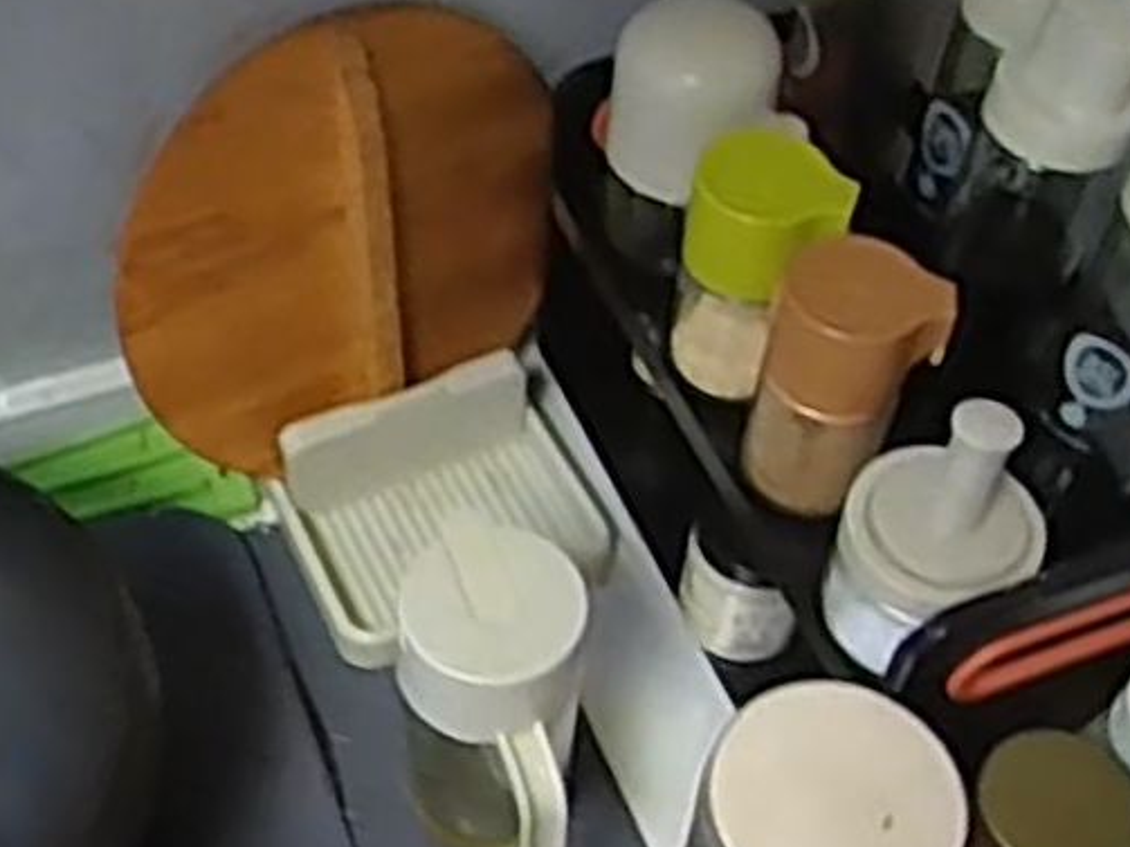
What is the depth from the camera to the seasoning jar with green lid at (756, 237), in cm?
70.1
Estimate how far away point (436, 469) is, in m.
0.812
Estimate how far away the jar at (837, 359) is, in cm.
66.0
